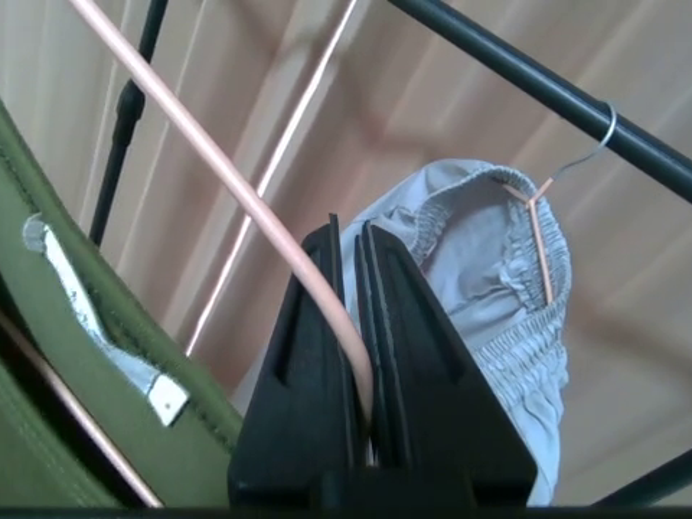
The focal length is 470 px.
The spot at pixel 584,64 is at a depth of 51.8cm.
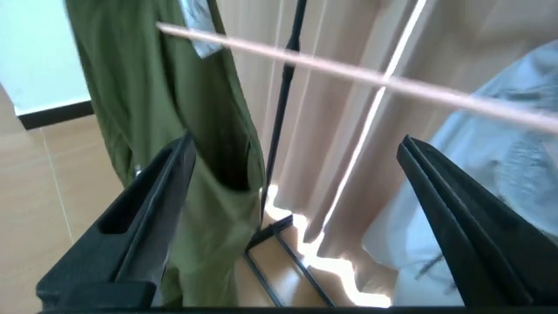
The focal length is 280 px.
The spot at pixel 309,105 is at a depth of 88.4cm.
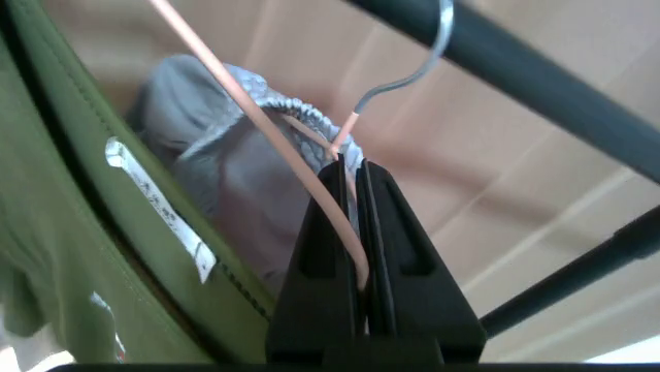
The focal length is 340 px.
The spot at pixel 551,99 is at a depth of 14.4cm.
